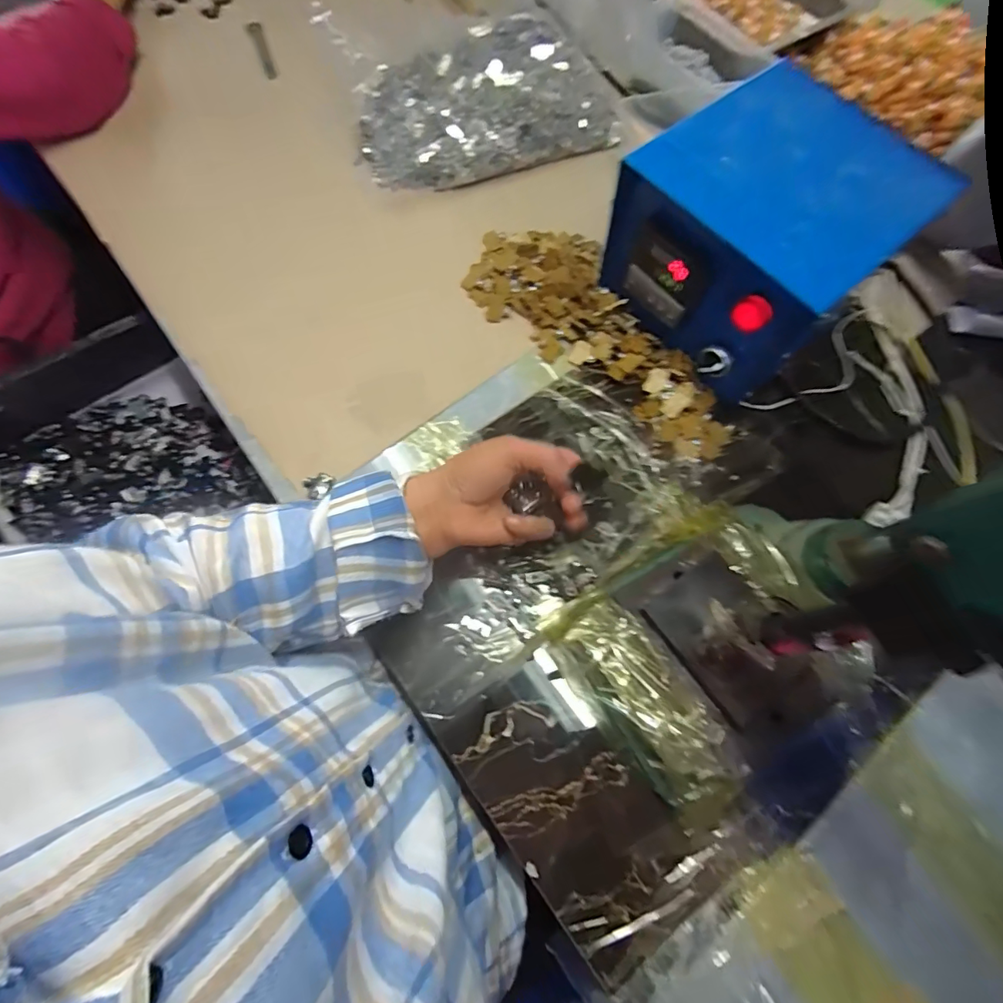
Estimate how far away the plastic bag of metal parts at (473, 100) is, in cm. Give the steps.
Opposite edges: (358, 143), (602, 78)
Actual size ≈ 29.0 cm
Size in pixels = √((602 - 358)² + (143 - 78)²) = 253 px
Focal length ≈ 490 px
Distance from the camera = focal length × actual size / size in pixels = 490 × 29.0 / 253 = 56.2 cm
